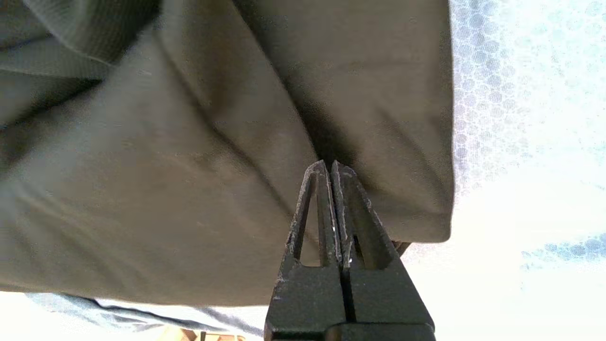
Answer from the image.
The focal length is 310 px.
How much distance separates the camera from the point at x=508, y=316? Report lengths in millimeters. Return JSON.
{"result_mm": 226}
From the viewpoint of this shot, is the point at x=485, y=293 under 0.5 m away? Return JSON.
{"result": true}
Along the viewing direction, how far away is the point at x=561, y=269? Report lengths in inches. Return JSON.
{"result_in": 8}
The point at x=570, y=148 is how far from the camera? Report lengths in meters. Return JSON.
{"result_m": 0.16}
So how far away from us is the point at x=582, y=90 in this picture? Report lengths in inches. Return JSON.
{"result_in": 6}
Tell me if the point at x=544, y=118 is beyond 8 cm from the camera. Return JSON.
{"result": true}
